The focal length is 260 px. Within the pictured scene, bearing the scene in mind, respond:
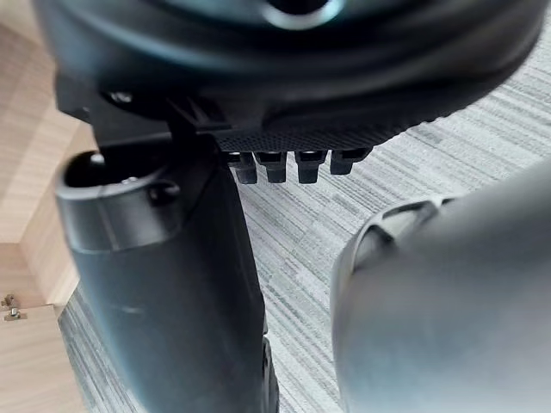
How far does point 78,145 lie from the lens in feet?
3.089

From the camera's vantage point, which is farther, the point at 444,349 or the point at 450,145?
the point at 450,145

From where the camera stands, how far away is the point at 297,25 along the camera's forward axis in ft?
0.137

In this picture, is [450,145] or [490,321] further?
[450,145]

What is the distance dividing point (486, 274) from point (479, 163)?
1.839 feet

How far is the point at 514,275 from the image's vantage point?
95 mm

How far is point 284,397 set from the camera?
62.8cm

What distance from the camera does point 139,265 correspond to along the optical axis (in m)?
0.047

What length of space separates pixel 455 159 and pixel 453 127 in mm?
72

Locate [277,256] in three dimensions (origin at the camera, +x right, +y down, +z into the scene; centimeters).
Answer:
(-1.0, 12.3, 68.9)

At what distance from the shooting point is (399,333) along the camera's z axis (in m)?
0.106

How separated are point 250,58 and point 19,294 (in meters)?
1.261

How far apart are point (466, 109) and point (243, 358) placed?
0.692 metres

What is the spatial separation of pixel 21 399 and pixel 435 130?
1.279m

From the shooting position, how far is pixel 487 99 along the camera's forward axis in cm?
54.7

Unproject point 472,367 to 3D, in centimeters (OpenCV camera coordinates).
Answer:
(6.2, 5.1, 8.4)

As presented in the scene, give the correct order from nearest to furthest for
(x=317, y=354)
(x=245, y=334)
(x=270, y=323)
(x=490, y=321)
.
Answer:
(x=245, y=334), (x=490, y=321), (x=317, y=354), (x=270, y=323)

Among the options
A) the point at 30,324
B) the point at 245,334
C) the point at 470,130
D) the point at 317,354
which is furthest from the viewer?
the point at 30,324

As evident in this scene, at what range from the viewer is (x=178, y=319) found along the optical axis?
0.052 metres

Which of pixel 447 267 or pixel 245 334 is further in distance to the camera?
pixel 447 267

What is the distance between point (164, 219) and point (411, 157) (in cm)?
64.2

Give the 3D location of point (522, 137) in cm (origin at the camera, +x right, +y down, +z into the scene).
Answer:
(48.0, -14.7, 51.5)

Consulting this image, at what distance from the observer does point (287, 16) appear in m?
0.041
